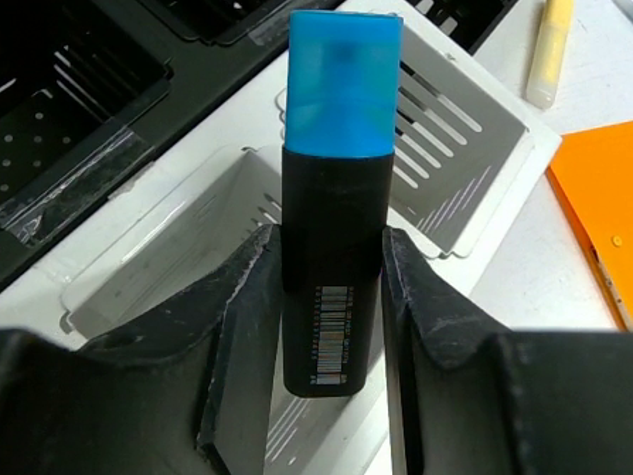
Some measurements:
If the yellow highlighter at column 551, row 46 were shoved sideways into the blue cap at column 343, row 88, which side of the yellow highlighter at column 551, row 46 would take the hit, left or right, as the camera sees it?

left

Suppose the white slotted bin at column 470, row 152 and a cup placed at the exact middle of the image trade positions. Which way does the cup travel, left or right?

right

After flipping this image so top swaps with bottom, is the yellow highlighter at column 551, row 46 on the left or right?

right

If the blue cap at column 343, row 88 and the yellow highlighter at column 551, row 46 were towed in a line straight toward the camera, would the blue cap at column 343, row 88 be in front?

yes

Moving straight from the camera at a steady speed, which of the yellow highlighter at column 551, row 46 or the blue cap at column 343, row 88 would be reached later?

the yellow highlighter

